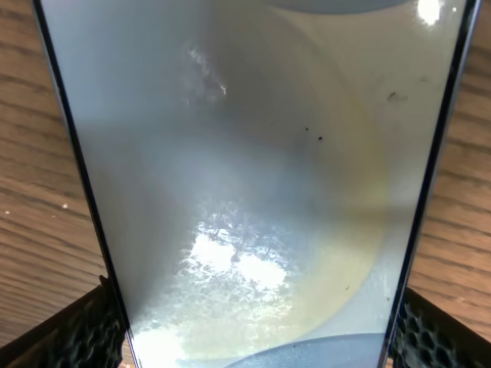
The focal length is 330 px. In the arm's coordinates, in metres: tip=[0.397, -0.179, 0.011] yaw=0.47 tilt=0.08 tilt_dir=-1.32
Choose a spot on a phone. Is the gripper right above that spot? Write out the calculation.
Phone: pixel (257, 108)
Where the gripper would land: (258, 302)
Gap right in the picture ≈ 0.000 m
Gap up in the picture ≈ 0.057 m
Picture right, in the arm's axes = (cos(yaw), sin(yaw)) = (cos(0.47), sin(0.47)) = (0.892, 0.453)
Picture up, in the arm's axes = (-sin(yaw), cos(yaw)) = (-0.453, 0.892)
Move = gap right × picture right + gap up × picture up = 0.000 × (0.892, 0.453) + 0.057 × (-0.453, 0.892) = (-0.026, 0.051) m
New position = tip + move = (0.397, -0.179) + (-0.026, 0.051) = (0.371, -0.128) m
Distance to move = √((-0.026)² + 0.051²) = 0.057 m
Lined up (within 0.02 m)? 0.057 ≥ 0.02, so no
